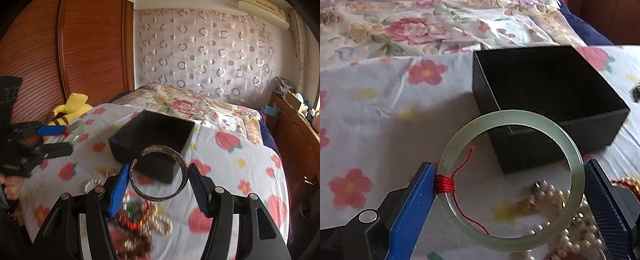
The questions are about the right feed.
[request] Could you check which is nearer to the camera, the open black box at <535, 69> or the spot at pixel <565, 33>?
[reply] open black box at <535, 69>
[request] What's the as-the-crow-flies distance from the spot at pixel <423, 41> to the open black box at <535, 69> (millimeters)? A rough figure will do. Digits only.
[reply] 722
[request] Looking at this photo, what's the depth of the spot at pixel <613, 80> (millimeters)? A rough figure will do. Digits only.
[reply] 347
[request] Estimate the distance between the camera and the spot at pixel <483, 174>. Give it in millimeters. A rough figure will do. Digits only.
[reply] 233
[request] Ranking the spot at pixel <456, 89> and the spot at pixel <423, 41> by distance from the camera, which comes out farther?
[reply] spot at pixel <423, 41>
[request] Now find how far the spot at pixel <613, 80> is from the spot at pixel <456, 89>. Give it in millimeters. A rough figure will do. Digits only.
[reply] 237
